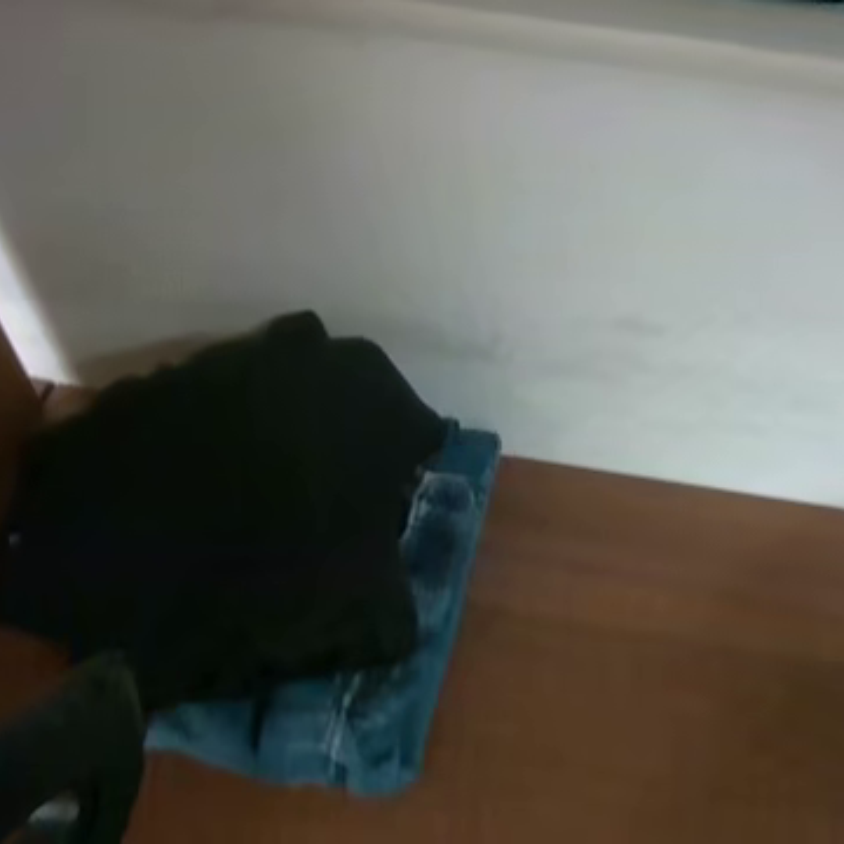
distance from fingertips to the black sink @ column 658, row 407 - no black sink in view
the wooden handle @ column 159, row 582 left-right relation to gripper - no wooden handle in view
